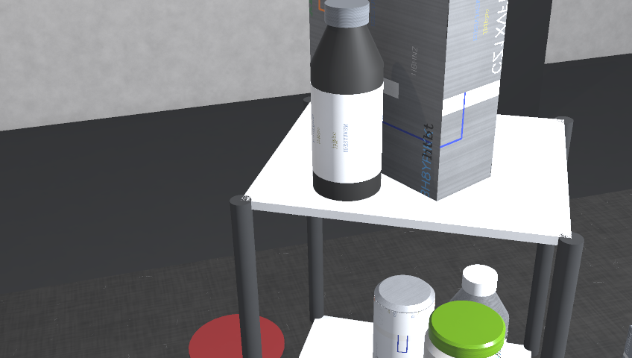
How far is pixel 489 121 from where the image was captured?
21.81 inches

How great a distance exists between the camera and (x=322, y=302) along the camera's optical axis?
2.739 feet

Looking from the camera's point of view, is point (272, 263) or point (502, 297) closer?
point (502, 297)

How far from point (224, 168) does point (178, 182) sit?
184 millimetres

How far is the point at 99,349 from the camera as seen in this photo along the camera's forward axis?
813 millimetres

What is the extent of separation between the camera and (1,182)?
2.738 meters

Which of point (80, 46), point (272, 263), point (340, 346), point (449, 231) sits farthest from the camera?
point (80, 46)

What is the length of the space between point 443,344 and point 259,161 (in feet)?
7.476

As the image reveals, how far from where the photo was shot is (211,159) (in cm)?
286.6

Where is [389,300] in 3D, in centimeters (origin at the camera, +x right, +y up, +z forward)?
(6.3, -10.3, 64.9)

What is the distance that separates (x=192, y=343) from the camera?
2.667ft

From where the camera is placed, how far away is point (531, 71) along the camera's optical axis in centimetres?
295.7

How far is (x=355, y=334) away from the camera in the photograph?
81.7 cm

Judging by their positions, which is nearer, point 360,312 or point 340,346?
point 340,346

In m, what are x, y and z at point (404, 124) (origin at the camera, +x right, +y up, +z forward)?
(0.064, 0.040, 0.550)

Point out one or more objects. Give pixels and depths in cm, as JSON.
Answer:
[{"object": "bottle", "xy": [346, 105], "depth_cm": 51.7}]

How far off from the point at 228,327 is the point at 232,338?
21mm

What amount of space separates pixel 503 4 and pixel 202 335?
491mm
